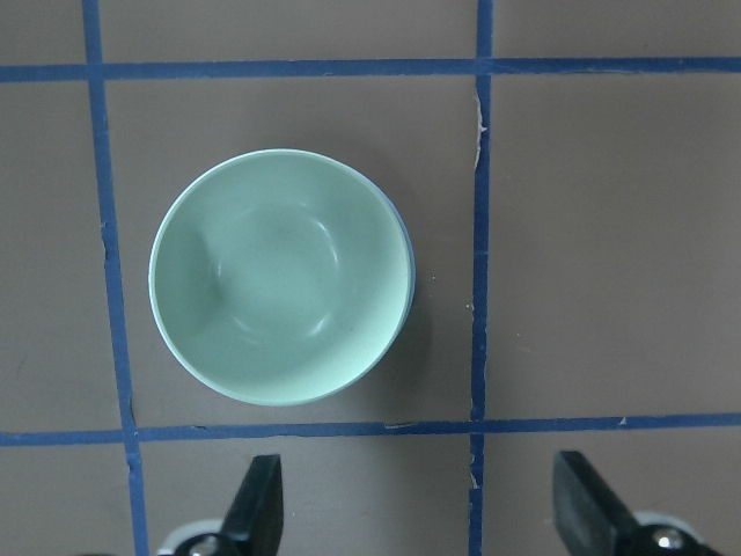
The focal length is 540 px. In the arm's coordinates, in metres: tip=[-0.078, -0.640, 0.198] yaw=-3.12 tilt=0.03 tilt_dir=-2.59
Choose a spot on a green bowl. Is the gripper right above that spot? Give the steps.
Green bowl: at (281, 263)
Going straight down, the gripper lands at: (388, 335)
Gap right in the picture ≈ -0.066 m
Gap up in the picture ≈ 0.051 m
Picture right, in the arm's axes = (cos(yaw), sin(yaw)) = (cos(-3.12), sin(-3.12)) = (-1.000, -0.022)
Picture up, in the arm's axes = (-sin(yaw), cos(yaw)) = (0.022, -1.000)
Move = gap right × picture right + gap up × picture up = -0.066 × (-1.000, -0.022) + 0.051 × (0.022, -1.000) = (0.067, -0.050) m
Target = tip + move = (-0.078, -0.640) + (0.067, -0.050) = (-0.011, -0.690) m
Length of the move = √(0.067² + (-0.050)²) = 0.084 m
Lined up (within 0.02 m)? 0.084 ≥ 0.02, so no
